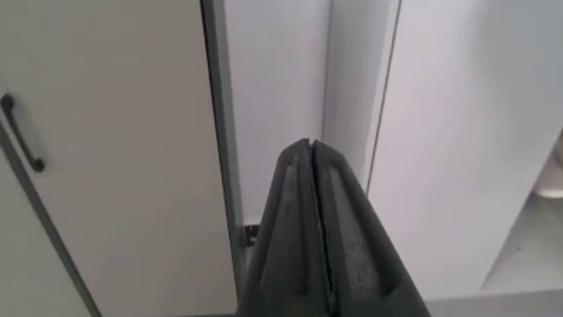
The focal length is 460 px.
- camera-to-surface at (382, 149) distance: 22 inches.
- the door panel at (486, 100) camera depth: 21 inches.
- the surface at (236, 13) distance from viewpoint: 28 inches.
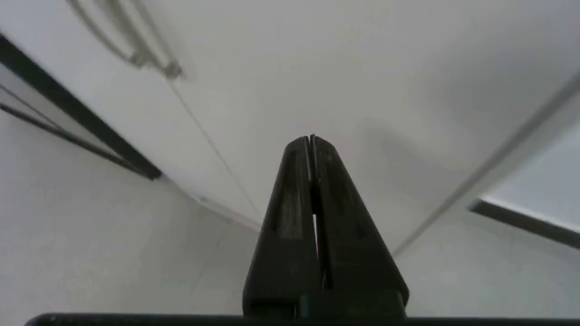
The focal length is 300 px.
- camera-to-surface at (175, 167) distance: 29 inches.
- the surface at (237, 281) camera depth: 33 inches.
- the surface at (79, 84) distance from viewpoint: 20 inches.
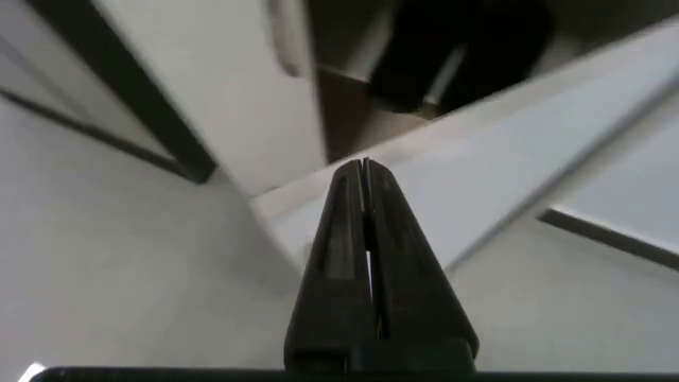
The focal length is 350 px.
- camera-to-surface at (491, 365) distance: 30 inches.
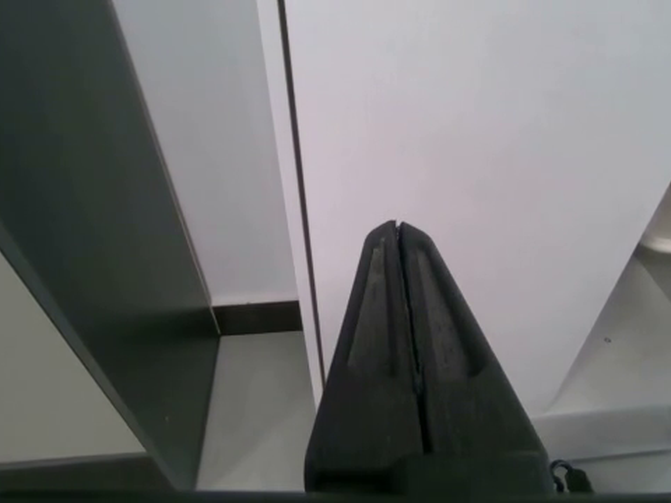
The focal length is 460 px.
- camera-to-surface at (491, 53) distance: 9 inches.
